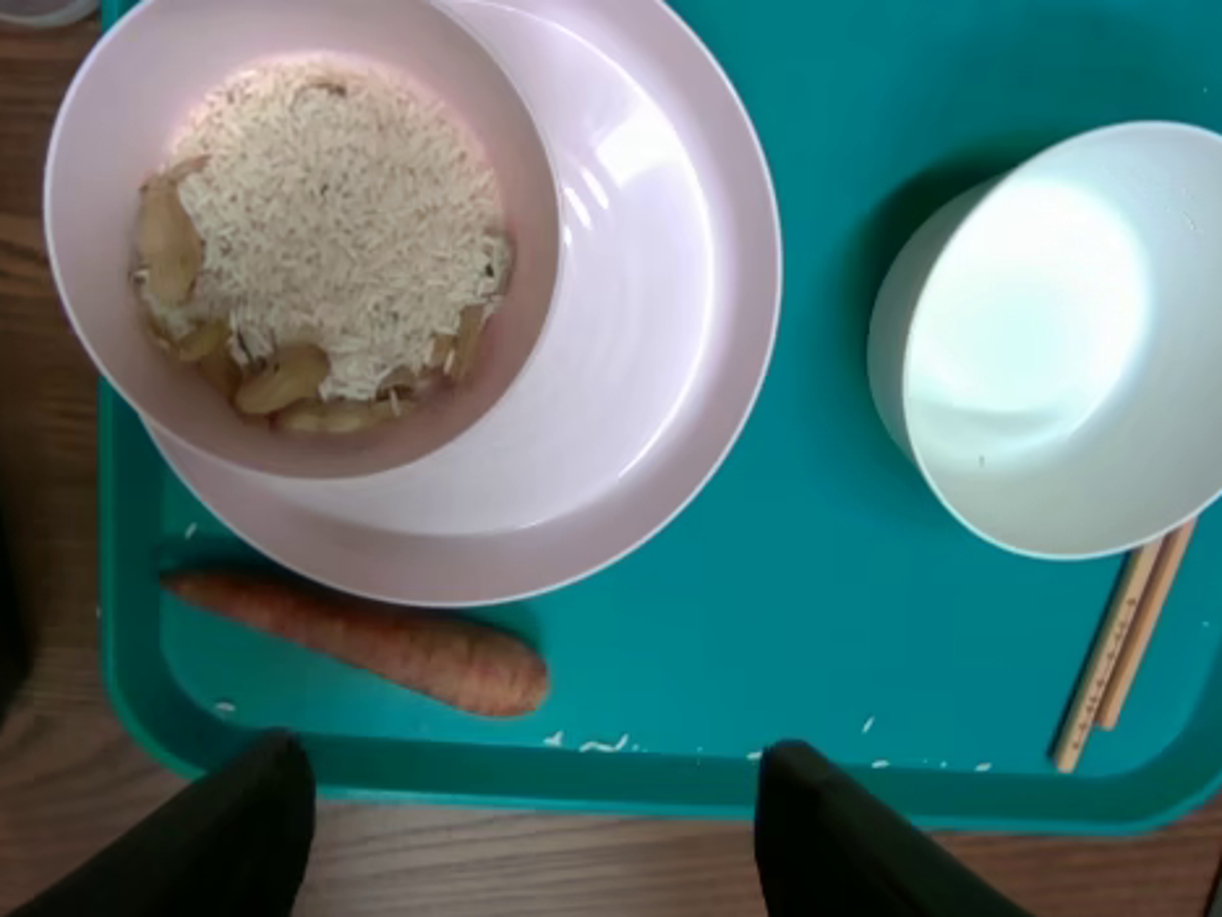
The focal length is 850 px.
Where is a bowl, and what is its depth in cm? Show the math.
Location: (178, 48)
Edge pixels: (48, 239), (557, 239)
Span in pixels = 557 - 48 = 509 px
Actual span ≈ 12.1 cm
Depth = focal length · actual span / span in pixels = 850 · 12.1 / 509 = 20.2 cm
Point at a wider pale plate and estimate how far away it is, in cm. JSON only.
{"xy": [497, 521], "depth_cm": 27.1}
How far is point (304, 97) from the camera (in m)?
0.224
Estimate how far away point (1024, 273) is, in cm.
26.4
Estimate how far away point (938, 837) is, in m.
0.339
